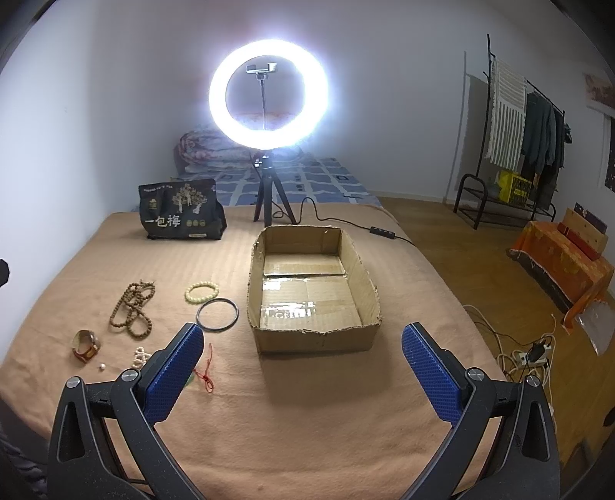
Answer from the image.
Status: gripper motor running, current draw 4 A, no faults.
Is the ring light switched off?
No, the ring light is glowing brightly.
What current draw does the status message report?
The reported current draw is 4 A.
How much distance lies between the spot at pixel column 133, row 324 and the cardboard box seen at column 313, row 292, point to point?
0.323m
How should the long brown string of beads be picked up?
Gently, lifting slowly to avoid tangles.
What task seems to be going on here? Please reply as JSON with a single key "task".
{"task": "picking up jewelry and small items, probably to put them in the open box"}
